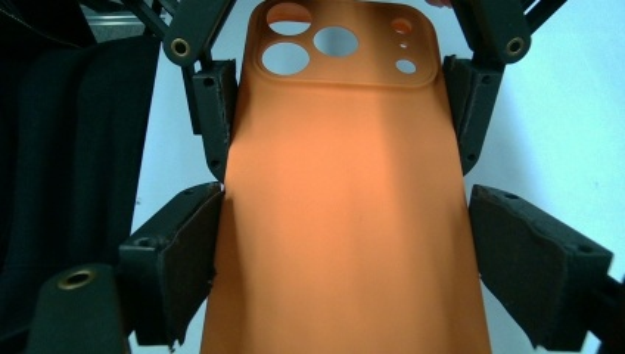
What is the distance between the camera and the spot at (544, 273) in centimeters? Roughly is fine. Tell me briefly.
Its depth is about 6 centimeters.
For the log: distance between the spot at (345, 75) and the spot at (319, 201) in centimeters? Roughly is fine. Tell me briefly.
Straight line: 4 centimeters.
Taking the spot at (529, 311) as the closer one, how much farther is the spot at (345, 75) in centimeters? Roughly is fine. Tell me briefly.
3 centimeters behind.
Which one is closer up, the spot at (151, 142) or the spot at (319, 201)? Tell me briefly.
Looks like the spot at (319, 201).
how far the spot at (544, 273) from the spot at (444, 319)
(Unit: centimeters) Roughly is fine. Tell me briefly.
approx 3 centimeters
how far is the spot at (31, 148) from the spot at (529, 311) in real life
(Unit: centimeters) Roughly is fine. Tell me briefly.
32 centimeters
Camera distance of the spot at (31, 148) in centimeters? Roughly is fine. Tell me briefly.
24 centimeters from the camera.
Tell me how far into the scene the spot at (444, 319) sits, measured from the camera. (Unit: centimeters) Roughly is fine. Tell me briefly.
Estimated at 8 centimeters.
